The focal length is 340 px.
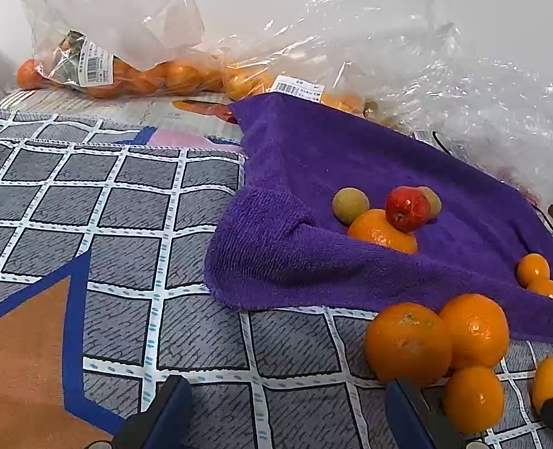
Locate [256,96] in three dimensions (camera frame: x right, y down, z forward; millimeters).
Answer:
(-19, -117, 299)

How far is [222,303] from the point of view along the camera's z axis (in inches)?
5.57

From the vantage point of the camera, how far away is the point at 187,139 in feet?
0.838

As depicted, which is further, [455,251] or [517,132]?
[517,132]

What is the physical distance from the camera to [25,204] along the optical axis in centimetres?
16.0

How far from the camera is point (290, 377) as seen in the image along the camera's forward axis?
0.126m

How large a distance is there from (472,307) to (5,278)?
0.222 metres

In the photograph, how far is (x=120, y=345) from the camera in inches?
4.52

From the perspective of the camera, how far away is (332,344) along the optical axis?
14.5 cm

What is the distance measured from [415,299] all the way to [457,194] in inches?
9.19

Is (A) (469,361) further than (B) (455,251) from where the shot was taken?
No

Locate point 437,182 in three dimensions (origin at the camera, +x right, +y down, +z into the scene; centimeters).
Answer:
(17.2, -5.1, 34.2)

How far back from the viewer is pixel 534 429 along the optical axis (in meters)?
0.133

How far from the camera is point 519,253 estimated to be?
0.965ft

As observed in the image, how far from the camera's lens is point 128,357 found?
0.112 meters

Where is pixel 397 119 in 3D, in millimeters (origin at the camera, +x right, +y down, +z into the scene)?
(133, -123, 360)

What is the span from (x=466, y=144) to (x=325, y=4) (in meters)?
0.226

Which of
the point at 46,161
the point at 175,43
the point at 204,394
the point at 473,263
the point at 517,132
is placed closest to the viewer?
the point at 204,394

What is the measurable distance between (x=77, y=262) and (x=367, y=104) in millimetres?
355

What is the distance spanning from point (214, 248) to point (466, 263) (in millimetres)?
201

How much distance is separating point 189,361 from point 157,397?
0.099 ft

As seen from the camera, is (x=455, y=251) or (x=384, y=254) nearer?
(x=384, y=254)

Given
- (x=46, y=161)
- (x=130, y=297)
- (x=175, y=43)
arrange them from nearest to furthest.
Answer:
(x=130, y=297) < (x=46, y=161) < (x=175, y=43)
